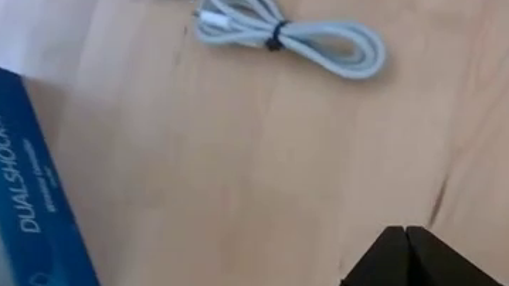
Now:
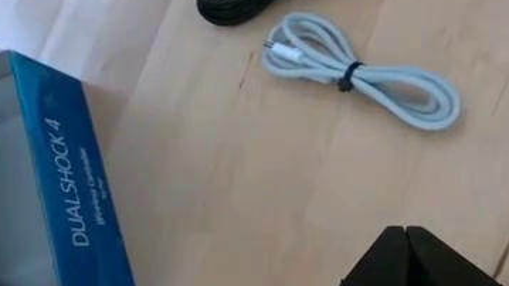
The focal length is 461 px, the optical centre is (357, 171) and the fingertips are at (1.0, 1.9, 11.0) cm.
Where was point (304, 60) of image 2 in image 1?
[233, 25]
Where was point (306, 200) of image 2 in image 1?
[251, 163]
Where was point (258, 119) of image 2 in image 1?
[198, 89]
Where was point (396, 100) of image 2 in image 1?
[326, 54]
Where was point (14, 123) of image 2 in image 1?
out of view
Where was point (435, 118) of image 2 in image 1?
[363, 67]
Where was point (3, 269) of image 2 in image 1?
out of view
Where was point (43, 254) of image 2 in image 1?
out of view
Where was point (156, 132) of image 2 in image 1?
[100, 116]
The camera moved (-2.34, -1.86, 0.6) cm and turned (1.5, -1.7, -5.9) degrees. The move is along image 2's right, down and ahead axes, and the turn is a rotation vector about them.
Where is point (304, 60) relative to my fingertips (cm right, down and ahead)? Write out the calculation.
Match in image 1: (233, 25)
Lens distortion: small
Without the rotation = (233, 25) rotated by (-1.5, 1.7, 5.9) degrees = (263, 28)
Parallax in x = 263 - 304 = -41 px
Pixels from centre = 263 - 357 = -94 px
Depth = (focal length * move right - pixels from centre * move ahead) / parallax = (461 * (-2.34) - (-94) * 0.6) / (-41) = (-1078.74 - (-56.4)) / (-41) = -1022.34 / (-41) = 24.9 cm
Right of the camera = (x - centre x) * depth / focal length = (304 - 357) * 24.9 / 461 = -2.9 cm
Down from the camera = (y - centre y) * depth / focal length = (60 - 171) * 24.9 / 461 = -6.0 cm
Offset = (right, down, depth) - fingertips = (-2.9, -6.0, 24.9) - (1.0, 1.9, 11.0) = (-3.9, -7.9, 13.9) cm
Would closing now pinch that exact spot? no
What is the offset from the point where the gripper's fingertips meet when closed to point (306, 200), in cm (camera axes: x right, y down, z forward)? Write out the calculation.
Match in image 1: (251, 163)
Lens distortion: small
Without the rotation = (251, 163) rotated by (-1.5, 1.7, 5.9) degrees = (266, 165)
Parallax in x = 266 - 306 = -40 px
Pixels from centre = 266 - 357 = -91 px
Depth = (focal length * move right - pixels from centre * move ahead) / parallax = (461 * (-2.34) - (-91) * 0.6) / (-40) = (-1078.74 - (-54.6)) / (-40) = -1024.14 / (-40) = 25.6 cm
Right of the camera = (x - centre x) * depth / focal length = (306 - 357) * 25.6 / 461 = -2.8 cm
Down from the camera = (y - centre y) * depth / focal length = (200 - 171) * 25.6 / 461 = 1.6 cm
Offset = (right, down, depth) - fingertips = (-2.8, 1.6, 25.6) - (1.0, 1.9, 11.0) = (-3.8, -0.3, 14.6) cm
Would closing now pinch that exact spot? no
